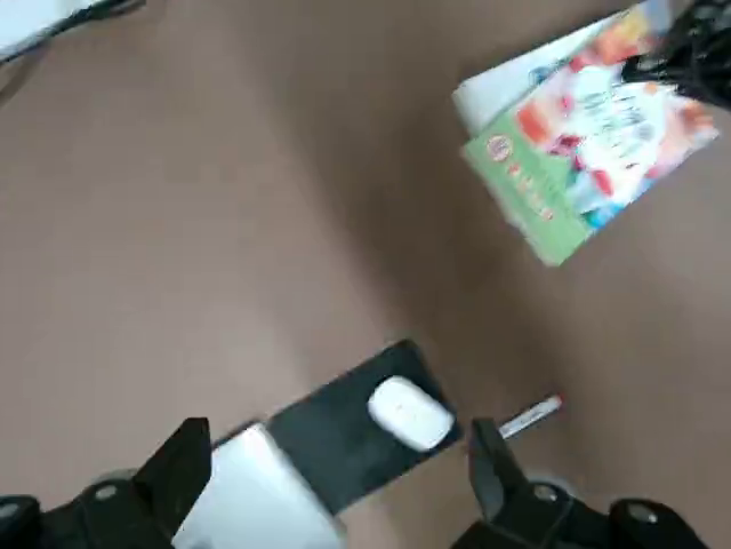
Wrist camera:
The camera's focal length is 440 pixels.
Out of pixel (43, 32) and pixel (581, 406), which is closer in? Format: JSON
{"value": "pixel (43, 32)"}
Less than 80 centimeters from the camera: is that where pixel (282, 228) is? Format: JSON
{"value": true}
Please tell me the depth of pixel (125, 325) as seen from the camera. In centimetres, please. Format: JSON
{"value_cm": 52}
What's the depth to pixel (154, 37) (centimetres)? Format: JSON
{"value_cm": 47}
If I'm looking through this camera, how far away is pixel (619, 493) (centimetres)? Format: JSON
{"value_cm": 64}
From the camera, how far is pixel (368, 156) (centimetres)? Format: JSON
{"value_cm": 52}
